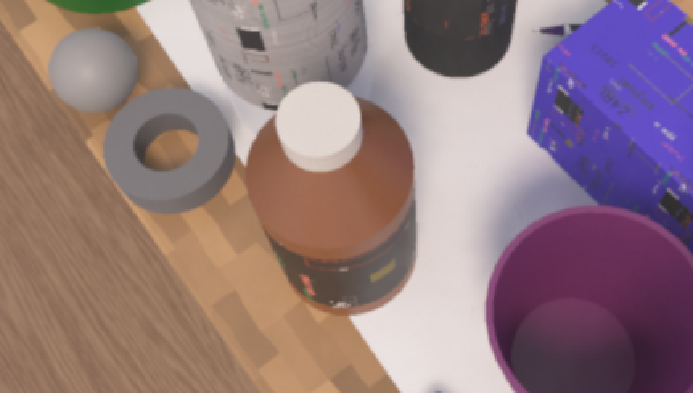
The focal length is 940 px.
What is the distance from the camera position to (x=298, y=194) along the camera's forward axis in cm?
35.4

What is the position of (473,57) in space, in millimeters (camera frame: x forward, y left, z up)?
(480, -66, 72)

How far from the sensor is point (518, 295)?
16.33 inches

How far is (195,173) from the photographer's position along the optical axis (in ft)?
1.542

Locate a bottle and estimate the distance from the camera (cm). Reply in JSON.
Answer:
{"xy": [336, 198], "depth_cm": 35.2}

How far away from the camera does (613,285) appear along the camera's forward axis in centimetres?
42.2

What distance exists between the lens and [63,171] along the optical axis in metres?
1.516

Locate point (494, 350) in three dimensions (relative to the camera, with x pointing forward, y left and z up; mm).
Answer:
(360, -57, -59)

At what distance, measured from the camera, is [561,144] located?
0.455m

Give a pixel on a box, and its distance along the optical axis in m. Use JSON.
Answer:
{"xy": [672, 126], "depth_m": 0.391}

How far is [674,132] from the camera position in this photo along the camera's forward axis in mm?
390

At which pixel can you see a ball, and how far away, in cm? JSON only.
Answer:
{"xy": [94, 70], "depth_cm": 47.4}

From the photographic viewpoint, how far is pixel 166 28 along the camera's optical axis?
52.6 centimetres
